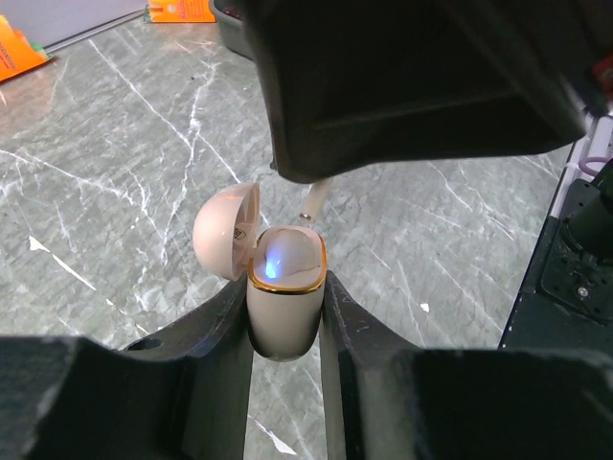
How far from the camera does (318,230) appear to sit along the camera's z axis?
0.403 meters

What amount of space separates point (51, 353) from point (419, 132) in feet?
0.272

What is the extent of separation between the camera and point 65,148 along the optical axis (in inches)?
17.54

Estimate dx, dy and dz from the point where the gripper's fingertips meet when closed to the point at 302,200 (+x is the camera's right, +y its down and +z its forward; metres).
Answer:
(0.002, -0.054, 0.278)

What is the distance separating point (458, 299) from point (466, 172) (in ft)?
0.623

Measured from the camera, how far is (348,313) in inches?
3.82

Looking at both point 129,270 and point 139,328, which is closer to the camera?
point 139,328

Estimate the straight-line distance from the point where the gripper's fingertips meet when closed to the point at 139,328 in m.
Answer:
0.234

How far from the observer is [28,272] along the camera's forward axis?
34.7 centimetres

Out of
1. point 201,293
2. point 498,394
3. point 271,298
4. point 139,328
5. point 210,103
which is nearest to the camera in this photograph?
point 498,394

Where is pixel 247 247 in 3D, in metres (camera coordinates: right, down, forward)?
(-0.017, 0.004, 0.109)

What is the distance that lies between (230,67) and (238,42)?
0.039m

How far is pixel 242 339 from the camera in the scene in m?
0.110

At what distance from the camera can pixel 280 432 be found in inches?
11.28

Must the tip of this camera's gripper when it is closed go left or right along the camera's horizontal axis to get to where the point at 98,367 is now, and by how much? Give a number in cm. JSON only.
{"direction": "left", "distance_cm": 1.7}

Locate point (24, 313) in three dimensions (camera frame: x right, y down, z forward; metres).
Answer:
(-0.245, 0.071, 0.324)

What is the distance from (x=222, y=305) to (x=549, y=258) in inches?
16.09

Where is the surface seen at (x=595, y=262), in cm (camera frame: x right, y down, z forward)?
(30.9, 3.2, 39.4)

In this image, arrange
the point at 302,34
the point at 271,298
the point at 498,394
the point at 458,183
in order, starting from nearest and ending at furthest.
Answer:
the point at 498,394 → the point at 302,34 → the point at 271,298 → the point at 458,183

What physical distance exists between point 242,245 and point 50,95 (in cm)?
54.6

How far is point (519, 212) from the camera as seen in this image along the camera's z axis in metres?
0.445

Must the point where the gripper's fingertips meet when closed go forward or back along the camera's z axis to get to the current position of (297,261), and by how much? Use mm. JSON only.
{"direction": "back", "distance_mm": 45}

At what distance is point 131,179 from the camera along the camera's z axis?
425 mm

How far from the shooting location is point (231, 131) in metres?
0.487

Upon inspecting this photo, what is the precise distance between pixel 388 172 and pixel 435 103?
410 mm

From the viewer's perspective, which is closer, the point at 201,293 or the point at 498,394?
the point at 498,394

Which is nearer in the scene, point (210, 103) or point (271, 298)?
point (271, 298)
